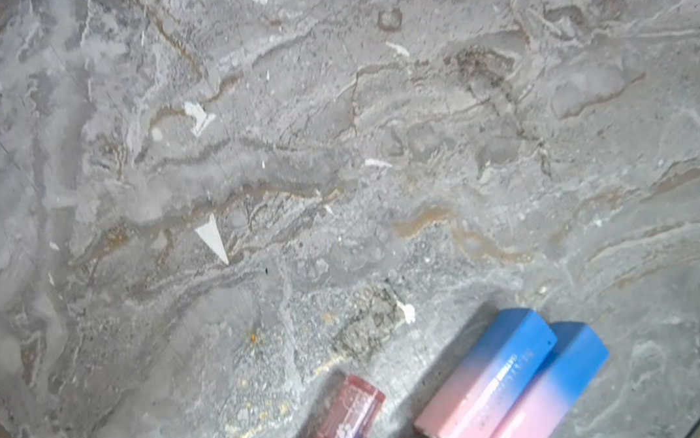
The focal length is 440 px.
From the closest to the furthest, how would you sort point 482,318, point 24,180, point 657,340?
point 24,180 → point 482,318 → point 657,340

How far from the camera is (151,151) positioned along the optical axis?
170 millimetres

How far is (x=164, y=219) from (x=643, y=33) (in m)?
0.28

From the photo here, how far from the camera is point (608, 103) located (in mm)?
274

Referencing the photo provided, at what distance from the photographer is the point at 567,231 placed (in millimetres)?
247

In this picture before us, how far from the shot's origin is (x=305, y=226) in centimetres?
19.1

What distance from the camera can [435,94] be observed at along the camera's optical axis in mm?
230

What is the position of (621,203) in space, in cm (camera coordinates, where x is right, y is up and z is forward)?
(13.7, 0.5, 26.5)

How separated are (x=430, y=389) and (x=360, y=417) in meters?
0.04

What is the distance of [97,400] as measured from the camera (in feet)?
0.47

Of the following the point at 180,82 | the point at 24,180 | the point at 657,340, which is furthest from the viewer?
the point at 657,340

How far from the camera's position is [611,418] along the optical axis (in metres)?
0.24

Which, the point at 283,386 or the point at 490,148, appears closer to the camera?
the point at 283,386

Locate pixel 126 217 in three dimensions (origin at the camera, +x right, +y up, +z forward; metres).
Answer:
(-0.089, 0.001, 0.161)

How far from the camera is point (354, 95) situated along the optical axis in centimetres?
21.3

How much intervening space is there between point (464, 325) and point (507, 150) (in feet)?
0.28

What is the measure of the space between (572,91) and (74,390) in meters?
0.27

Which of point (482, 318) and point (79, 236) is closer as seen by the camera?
point (79, 236)

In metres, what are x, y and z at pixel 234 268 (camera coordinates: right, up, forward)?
(-0.048, -0.019, 0.175)

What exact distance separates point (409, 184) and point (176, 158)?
10.6cm

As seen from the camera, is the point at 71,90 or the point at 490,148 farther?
the point at 490,148

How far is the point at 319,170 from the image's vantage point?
199 mm

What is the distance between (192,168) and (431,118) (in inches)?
4.57
